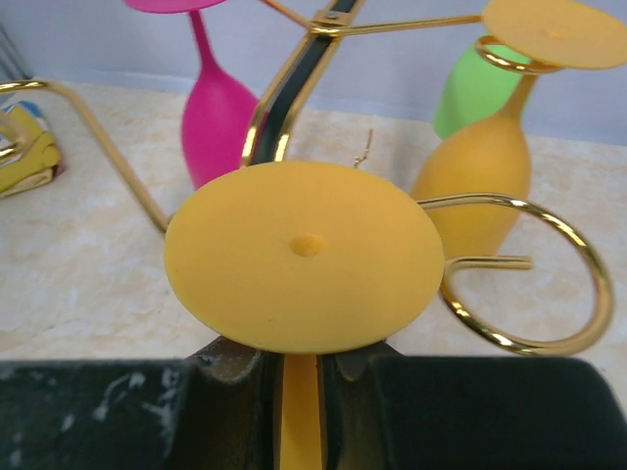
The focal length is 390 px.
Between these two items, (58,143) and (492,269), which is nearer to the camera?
(492,269)

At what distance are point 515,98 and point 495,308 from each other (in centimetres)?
25.2

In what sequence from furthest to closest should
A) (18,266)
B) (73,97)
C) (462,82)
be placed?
1. (73,97)
2. (18,266)
3. (462,82)

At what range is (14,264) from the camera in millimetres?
470

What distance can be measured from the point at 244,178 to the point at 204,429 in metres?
0.099

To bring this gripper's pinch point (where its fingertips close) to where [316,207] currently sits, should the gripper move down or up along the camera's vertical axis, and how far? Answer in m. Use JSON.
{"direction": "up", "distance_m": 0.029}

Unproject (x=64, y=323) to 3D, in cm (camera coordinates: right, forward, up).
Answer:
(-27.5, 42.0, -9.4)

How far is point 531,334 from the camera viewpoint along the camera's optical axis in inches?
15.25

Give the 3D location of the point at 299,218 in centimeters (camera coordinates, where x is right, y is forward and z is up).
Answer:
(-0.4, 11.2, 0.6)

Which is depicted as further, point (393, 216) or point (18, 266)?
point (18, 266)

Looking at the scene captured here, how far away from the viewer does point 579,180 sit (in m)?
0.506

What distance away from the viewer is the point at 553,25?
191 mm

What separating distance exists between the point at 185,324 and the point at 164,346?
0.030m

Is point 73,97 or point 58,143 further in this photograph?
point 73,97

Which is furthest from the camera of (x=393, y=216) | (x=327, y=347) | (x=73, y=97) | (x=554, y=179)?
(x=73, y=97)

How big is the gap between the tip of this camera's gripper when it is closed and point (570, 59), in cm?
16.3

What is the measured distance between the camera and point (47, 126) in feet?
2.003

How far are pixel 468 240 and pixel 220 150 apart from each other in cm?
19.4

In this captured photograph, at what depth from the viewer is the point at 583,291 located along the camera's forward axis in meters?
0.412

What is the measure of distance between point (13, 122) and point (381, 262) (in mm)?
738

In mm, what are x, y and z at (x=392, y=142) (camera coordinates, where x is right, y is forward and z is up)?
(117, 567, 141)

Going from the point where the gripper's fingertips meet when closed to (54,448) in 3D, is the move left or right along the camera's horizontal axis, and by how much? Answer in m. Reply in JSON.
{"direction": "left", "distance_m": 0.016}

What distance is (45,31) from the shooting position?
67.9cm

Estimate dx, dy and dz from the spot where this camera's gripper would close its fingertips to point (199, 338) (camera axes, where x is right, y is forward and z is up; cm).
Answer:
(-11.6, 25.4, -8.5)

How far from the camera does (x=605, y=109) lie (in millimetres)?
532

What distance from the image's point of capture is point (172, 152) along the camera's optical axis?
22.78 inches

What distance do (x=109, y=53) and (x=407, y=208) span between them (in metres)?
0.762
